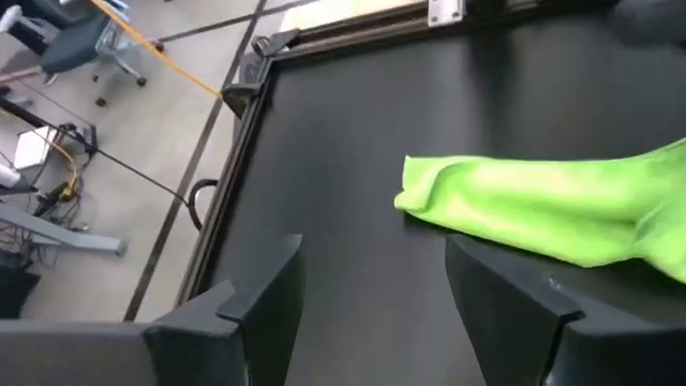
Tell me if pixel (38, 291) is beyond 1100 mm from the camera. Reply YES or NO.
Answer: YES
Tell me if pixel (471, 365) is beyond 200 mm from the camera. Reply YES or NO.
Answer: YES
Tell me if pixel (223, 79) is beyond 1000 mm from the camera. Reply YES or NO.
Answer: YES
Tell me if pixel (346, 28) is beyond 300 mm from the camera. Reply YES or NO.
Answer: YES
Tell me if pixel (585, 191) is beyond 700 mm from the camera. Reply YES or NO.
Answer: NO
Tell me if pixel (578, 36) is beyond 250 mm from the camera. Reply YES or NO.
Answer: YES
Give me the depth of pixel (221, 117).
Answer: ~2099 mm
